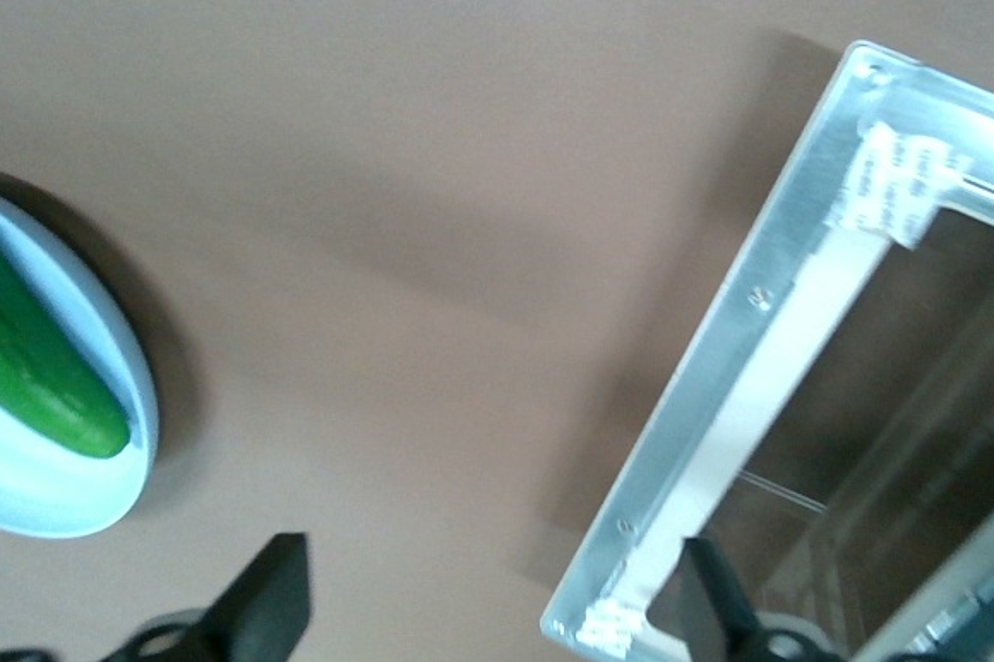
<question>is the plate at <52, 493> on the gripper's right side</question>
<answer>No</answer>
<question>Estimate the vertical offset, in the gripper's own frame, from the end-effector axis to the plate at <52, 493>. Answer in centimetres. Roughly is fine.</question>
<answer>Go 9 cm down.</answer>
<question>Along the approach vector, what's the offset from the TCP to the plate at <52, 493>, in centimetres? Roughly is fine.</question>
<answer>23 cm more.</answer>
